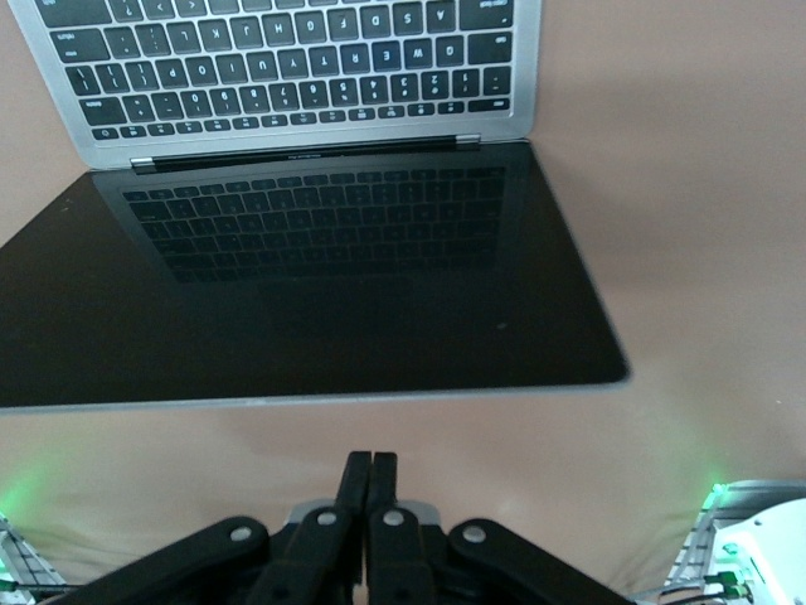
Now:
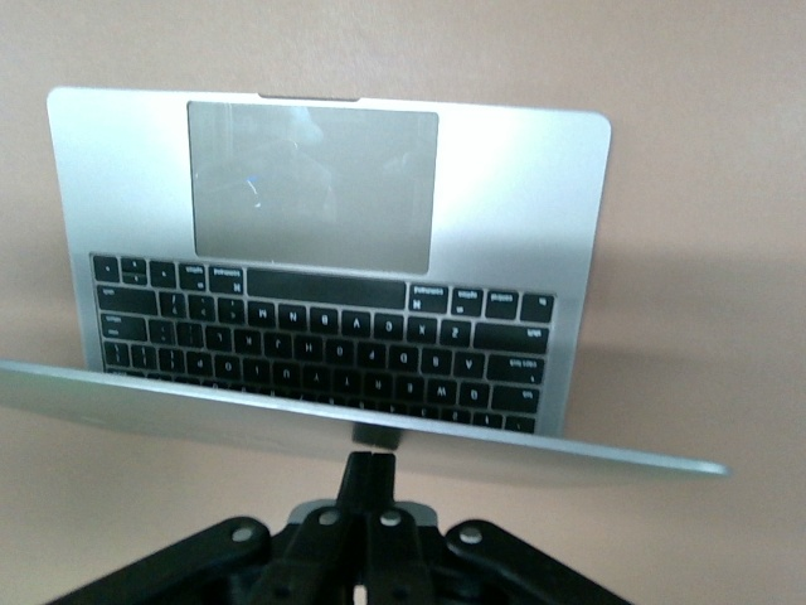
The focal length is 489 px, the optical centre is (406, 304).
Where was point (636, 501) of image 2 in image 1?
[609, 143]
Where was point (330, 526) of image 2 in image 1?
on the gripper
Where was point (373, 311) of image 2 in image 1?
out of view
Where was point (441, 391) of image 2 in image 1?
[417, 53]
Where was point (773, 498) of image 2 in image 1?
[730, 115]
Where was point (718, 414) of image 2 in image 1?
[683, 31]
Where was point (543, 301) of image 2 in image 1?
out of view
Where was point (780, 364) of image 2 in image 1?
out of view
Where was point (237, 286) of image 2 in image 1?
out of view
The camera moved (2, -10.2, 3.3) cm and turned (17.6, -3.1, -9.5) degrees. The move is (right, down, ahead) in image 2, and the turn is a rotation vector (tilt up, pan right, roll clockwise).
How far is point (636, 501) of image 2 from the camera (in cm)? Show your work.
In image 1: (609, 143)
Lens distortion: small
With the camera's turn undone = (609, 143) rotated by (-17.6, 3.1, 9.5) degrees = (643, 333)
Disparity in y = 333 - 501 = -168 px
Pixels from centre = 333 - 304 = 29 px
Depth = (focal length * move down - pixels from centre * move ahead) / disparity = (489 * (-10.2) - 29 * 3.3) / (-168) = (-4987.8 - 95.7) / (-168) = -5083.5 / (-168) = 30.3 cm
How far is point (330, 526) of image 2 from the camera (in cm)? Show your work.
In image 1: it moves with the camera, so can't triangulate
Estimated depth ~ 11.3 cm
